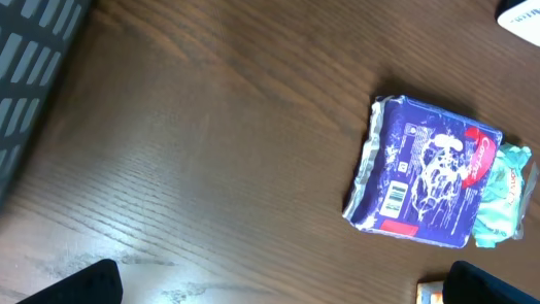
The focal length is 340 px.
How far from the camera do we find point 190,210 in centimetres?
32.1

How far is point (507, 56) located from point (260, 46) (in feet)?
0.933

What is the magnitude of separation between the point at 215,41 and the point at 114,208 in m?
0.179

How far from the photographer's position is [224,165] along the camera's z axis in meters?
0.323

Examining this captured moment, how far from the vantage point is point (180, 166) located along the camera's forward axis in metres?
0.316

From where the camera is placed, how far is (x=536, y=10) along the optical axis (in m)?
0.325

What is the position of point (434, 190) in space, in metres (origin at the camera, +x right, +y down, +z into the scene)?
(0.152, 0.035, 0.302)

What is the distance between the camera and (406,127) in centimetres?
29.5

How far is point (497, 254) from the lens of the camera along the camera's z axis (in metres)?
0.397

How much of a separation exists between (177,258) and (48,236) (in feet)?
0.373

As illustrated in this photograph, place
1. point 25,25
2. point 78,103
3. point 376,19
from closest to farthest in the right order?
point 25,25
point 78,103
point 376,19

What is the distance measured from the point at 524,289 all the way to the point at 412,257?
0.578ft

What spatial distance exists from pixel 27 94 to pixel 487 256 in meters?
0.499

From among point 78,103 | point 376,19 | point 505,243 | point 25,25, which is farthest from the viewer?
point 505,243

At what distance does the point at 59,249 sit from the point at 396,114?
326mm

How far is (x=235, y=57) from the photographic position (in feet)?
1.034

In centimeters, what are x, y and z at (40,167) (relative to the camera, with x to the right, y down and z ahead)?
(-19.8, 1.4, 29.3)

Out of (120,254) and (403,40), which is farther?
(403,40)

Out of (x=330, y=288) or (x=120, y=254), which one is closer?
(x=120, y=254)

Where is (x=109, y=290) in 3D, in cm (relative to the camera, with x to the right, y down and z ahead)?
(-4.4, 3.8, 9.1)

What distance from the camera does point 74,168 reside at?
0.298m

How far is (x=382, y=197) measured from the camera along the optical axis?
29.7 centimetres

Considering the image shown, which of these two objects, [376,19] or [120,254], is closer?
[120,254]
